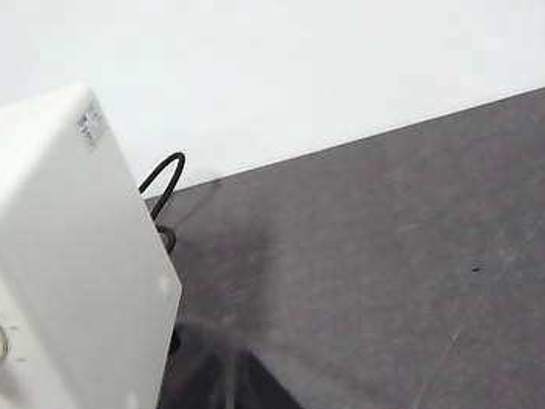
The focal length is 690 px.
### Distance between the spot at pixel column 91, row 124 and the spot at pixel column 419, row 368 please
Report lengths in inches. No need to be exact.
10

### Work out how far the spot at pixel column 494, row 218 is from the spot at pixel column 79, row 48. Report lengths in inches. No need to be exact.
17

### How much distance separates the camera from the spot at pixel column 360, row 76, in inches? No need to be exact.
28

### How far back from the lens is the spot at pixel column 121, row 165, in inches? No need to be exact.
19

### distance from the spot at pixel column 23, row 223 to the spot at pixel column 121, row 165, in inches? No need to be exact.
7

### The spot at pixel column 23, row 223 or the spot at pixel column 91, row 124: which one is nearer the camera?
spot at pixel column 23, row 223

### I wonder if the spot at pixel column 494, row 218 is further away from the camera than the spot at pixel column 419, row 368.
Yes

